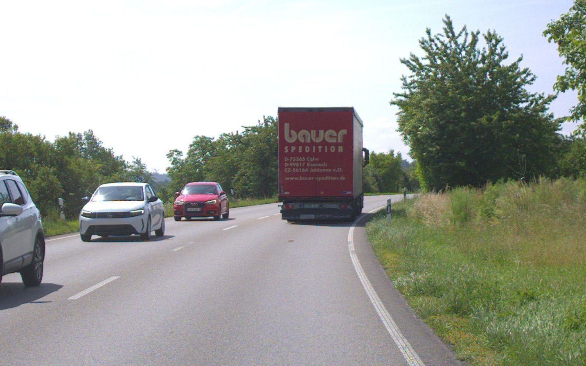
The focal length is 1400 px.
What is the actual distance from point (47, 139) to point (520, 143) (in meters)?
22.7

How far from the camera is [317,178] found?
46559mm

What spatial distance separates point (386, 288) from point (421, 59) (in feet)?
167

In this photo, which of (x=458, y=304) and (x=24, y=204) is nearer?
(x=458, y=304)

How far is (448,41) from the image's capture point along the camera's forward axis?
72487 millimetres

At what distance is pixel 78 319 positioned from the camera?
1519 cm

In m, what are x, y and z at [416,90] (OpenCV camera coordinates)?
(6.44, -4.79, 73.21)

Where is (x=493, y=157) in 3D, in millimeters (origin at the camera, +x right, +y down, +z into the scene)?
(10040, -1261, 70370)

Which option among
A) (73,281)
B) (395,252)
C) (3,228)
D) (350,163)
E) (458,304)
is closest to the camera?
(458,304)

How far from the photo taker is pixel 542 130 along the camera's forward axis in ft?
228

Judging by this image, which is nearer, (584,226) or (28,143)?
(584,226)

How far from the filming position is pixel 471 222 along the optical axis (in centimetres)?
3551

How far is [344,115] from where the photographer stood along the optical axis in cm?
4645

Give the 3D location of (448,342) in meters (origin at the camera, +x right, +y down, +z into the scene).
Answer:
(1.47, 1.50, 13.27)

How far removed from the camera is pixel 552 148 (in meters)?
69.2

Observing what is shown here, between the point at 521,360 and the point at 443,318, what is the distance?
3.51m

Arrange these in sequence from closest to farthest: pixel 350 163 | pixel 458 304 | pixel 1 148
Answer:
pixel 458 304 → pixel 350 163 → pixel 1 148

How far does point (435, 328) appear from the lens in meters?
14.6

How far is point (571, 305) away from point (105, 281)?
8.14 meters

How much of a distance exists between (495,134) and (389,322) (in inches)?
2099

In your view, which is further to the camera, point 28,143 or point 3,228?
point 28,143

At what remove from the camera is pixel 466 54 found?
70209 millimetres

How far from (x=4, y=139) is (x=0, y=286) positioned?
49.3m
